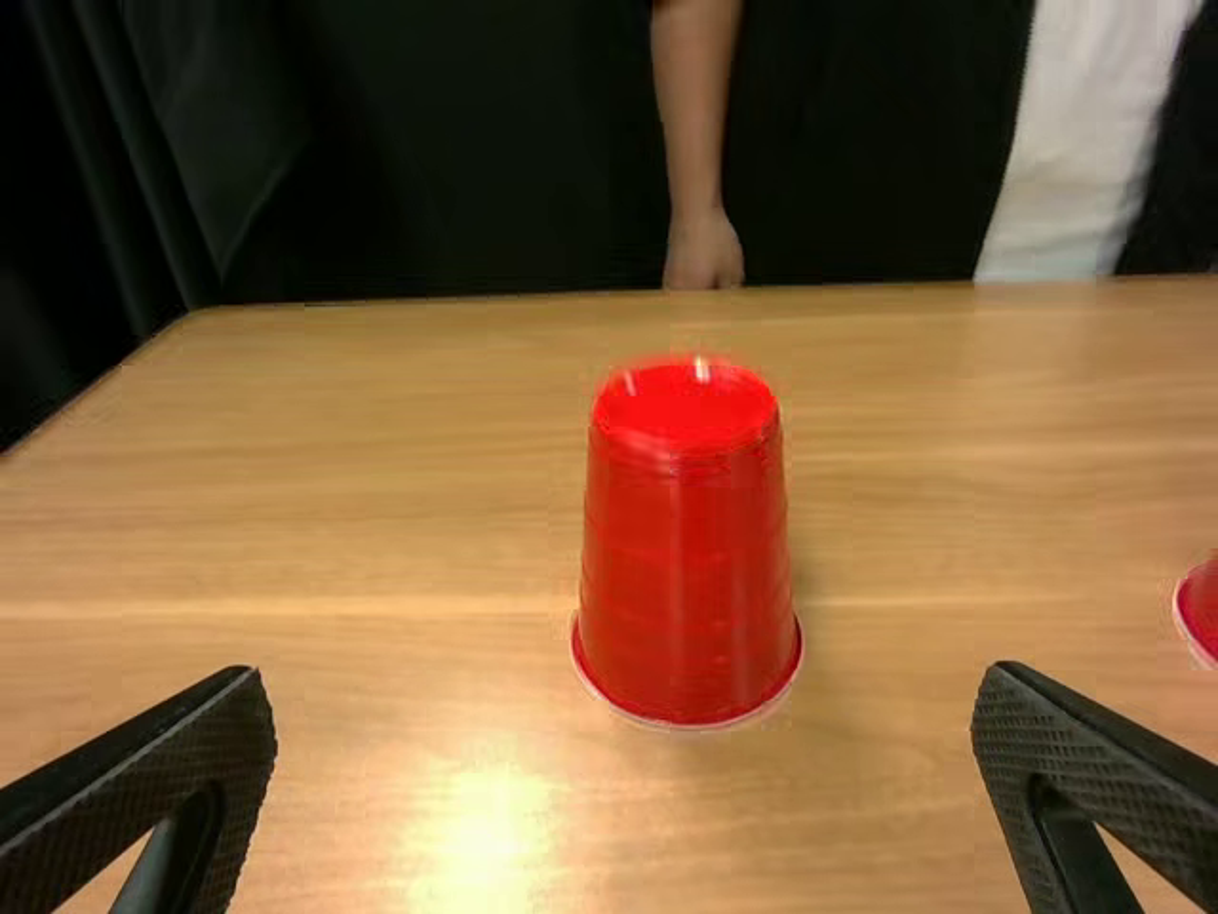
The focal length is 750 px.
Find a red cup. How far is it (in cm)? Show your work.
Location: (687, 629)
Opposite edges: (687, 360), (687, 724)
Apparent span = 724 − 360 = 364 px
Actual span ≈ 13.1 cm
Depth = focal length × actual span ÷ apparent span = 750 × 13.1 ÷ 364 = 27.0 cm
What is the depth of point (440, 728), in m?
0.278
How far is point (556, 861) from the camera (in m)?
0.235
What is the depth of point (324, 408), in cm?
48.5
